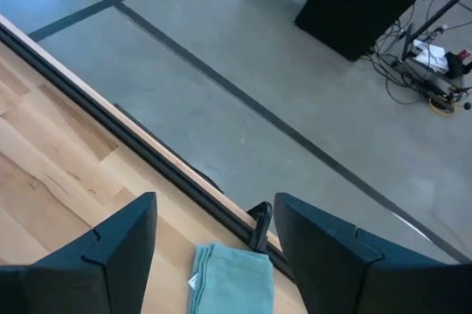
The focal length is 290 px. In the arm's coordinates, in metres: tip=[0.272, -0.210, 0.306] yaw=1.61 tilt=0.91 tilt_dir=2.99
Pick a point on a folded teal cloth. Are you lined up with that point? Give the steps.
Folded teal cloth: at (233, 279)
Going straight down, the gripper lands at: (148, 287)
Error right in the picture ≈ 0.118 m
Error up in the picture ≈ 0.012 m
Picture right, in the arm's axes = (cos(yaw), sin(yaw)) = (cos(1.61), sin(1.61)) = (-0.039, 0.999)
Picture up, in the arm's axes = (-sin(yaw), cos(yaw)) = (-0.999, -0.039)
Move = error right × picture right + error up × picture up = 0.118 × (-0.039, 0.999) + 0.012 × (-0.999, -0.039) = (-0.017, 0.117) m
Target = tip + move = (0.272, -0.210) + (-0.017, 0.117) = (0.255, -0.093) m
Length of the move = √((-0.017)² + 0.117²) = 0.118 m
Lined up (within 0.02 m)? 0.118 ≥ 0.02, so no
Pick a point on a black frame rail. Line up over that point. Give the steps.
Black frame rail: at (167, 166)
Going straight down, the gripper lands at: (148, 287)
Error right in the picture ≈ 0.014 m
Error up in the picture ≈ 0.175 m
Picture right, in the arm's axes = (cos(yaw), sin(yaw)) = (cos(1.61), sin(1.61)) = (-0.039, 0.999)
Picture up, in the arm's axes = (-sin(yaw), cos(yaw)) = (-0.999, -0.039)
Move = error right × picture right + error up × picture up = 0.014 × (-0.039, 0.999) + 0.175 × (-0.999, -0.039) = (-0.175, 0.007) m
Target = tip + move = (0.272, -0.210) + (-0.175, 0.007) = (0.097, -0.203) m
Length of the move = √((-0.175)² + 0.007²) = 0.175 m
Already lined up (within 0.02 m)? 0.175 ≥ 0.02, so no
